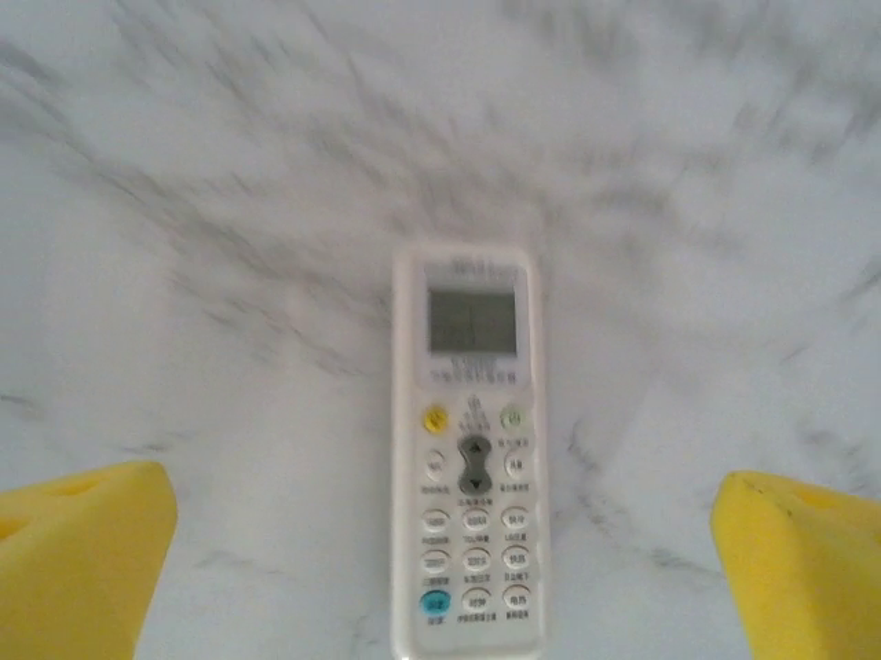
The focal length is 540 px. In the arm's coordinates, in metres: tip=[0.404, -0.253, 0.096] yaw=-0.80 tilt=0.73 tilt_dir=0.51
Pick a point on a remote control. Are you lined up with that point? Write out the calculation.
Remote control: pixel (470, 459)
Spot straight below the gripper: (392, 466)
Offset right in the picture ≈ 0.024 m
Offset up in the picture ≈ 0.002 m
Picture right, in the arm's axes = (cos(yaw), sin(yaw)) = (cos(-0.80), sin(-0.80)) = (0.697, -0.717)
Picture up, in the arm's axes = (-sin(yaw), cos(yaw)) = (0.717, 0.697)
Move = offset right × picture right + offset up × picture up = 0.024 × (0.697, -0.717) + 0.002 × (0.717, 0.697) = (0.018, -0.016) m
Goal = tip + move = (0.404, -0.253) + (0.018, -0.016) = (0.422, -0.269) m
Length of the move = √(0.018² + (-0.016)²) = 0.024 m
Lined up (within 0.02 m)? 0.024 ≥ 0.02, so no
